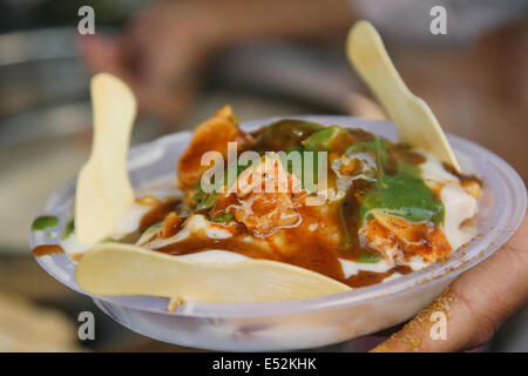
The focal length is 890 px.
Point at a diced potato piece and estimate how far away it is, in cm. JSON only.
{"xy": [405, 239], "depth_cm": 28.3}
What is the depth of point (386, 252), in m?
0.280
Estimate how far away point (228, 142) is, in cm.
32.3
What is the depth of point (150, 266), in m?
0.262
